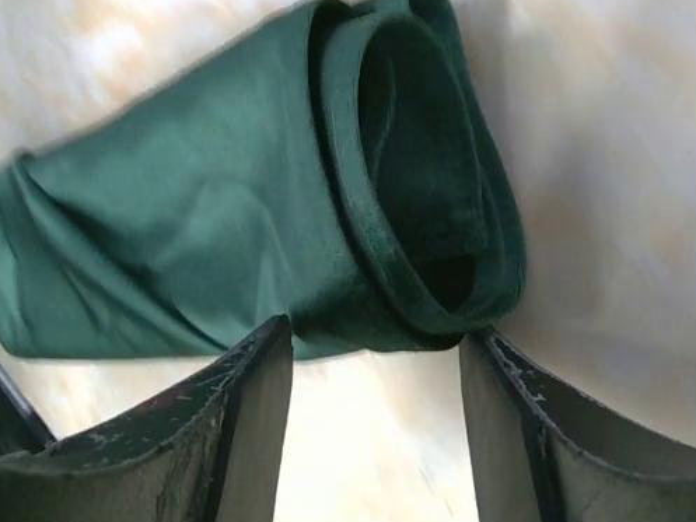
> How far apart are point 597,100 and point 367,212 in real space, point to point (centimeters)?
5.1cm.
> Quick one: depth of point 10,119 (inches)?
11.3in.
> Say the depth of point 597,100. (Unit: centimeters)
11.5cm.
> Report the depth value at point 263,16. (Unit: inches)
6.6in.
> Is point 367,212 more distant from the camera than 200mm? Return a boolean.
False
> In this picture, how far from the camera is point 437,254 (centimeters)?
13.3cm.
